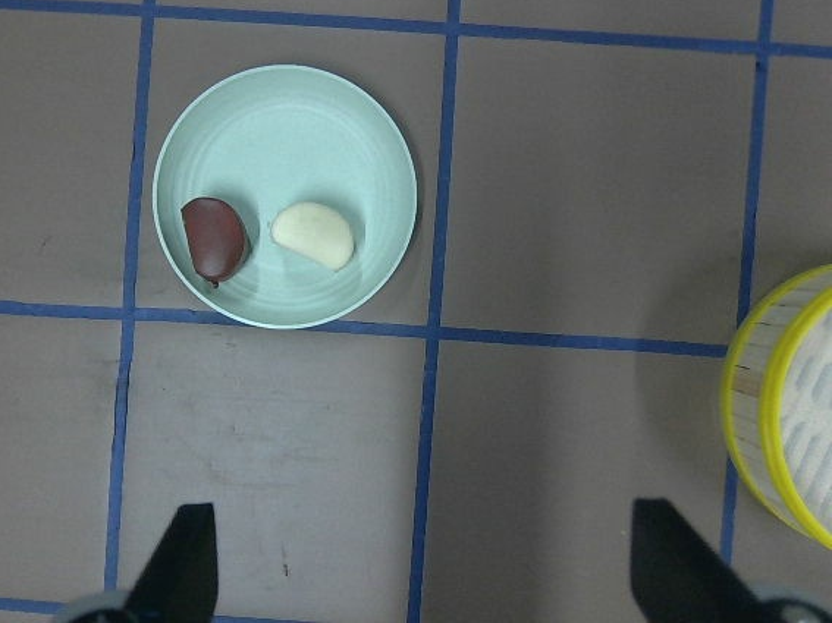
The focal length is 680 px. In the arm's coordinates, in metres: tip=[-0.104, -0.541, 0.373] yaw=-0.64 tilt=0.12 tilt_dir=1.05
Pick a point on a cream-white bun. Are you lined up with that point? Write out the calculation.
Cream-white bun: pixel (314, 235)
Going straight down, the gripper lands at: (390, 352)
Gap right in the image ≈ -0.055 m
Gap up in the image ≈ 0.091 m
Image right, in the arm's axes = (cos(yaw), sin(yaw)) = (cos(-0.64), sin(-0.64)) = (0.802, -0.597)
Image up, in the arm's axes = (-sin(yaw), cos(yaw)) = (0.597, 0.802)
Move = gap right × image right + gap up × image up = -0.055 × (0.802, -0.597) + 0.091 × (0.597, 0.802) = (0.010, 0.106) m
New position = tip + move = (-0.104, -0.541) + (0.010, 0.106) = (-0.094, -0.435) m
Length of the move = √(0.010² + 0.106²) = 0.106 m
Lined up (within 0.02 m)? 0.106 ≥ 0.02, so no
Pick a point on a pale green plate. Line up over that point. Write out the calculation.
Pale green plate: pixel (289, 110)
Going straight down, the gripper lands at: (390, 352)
Gap right in the image ≈ -0.078 m
Gap up in the image ≈ 0.193 m
Image right, in the arm's axes = (cos(yaw), sin(yaw)) = (cos(-0.64), sin(-0.64)) = (0.802, -0.597)
Image up, in the arm's axes = (-sin(yaw), cos(yaw)) = (0.597, 0.802)
Move = gap right × image right + gap up × image up = -0.078 × (0.802, -0.597) + 0.193 × (0.597, 0.802) = (0.053, 0.201) m
New position = tip + move = (-0.104, -0.541) + (0.053, 0.201) = (-0.051, -0.340) m
Length of the move = √(0.053² + 0.201²) = 0.208 m
Lined up before the move (within 0.02 m)? 0.208 ≥ 0.02, so no
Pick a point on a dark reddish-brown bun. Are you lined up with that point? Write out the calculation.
Dark reddish-brown bun: pixel (217, 241)
Going straight down, the gripper lands at: (390, 352)
Gap right in the image ≈ -0.127 m
Gap up in the image ≈ 0.087 m
Image right, in the arm's axes = (cos(yaw), sin(yaw)) = (cos(-0.64), sin(-0.64)) = (0.802, -0.597)
Image up, in the arm's axes = (-sin(yaw), cos(yaw)) = (0.597, 0.802)
Move = gap right × image right + gap up × image up = -0.127 × (0.802, -0.597) + 0.087 × (0.597, 0.802) = (-0.050, 0.146) m
New position = tip + move = (-0.104, -0.541) + (-0.050, 0.146) = (-0.154, -0.395) m
Length of the move = √((-0.050)² + 0.146²) = 0.154 m
Lined up (within 0.02 m)? 0.154 ≥ 0.02, so no
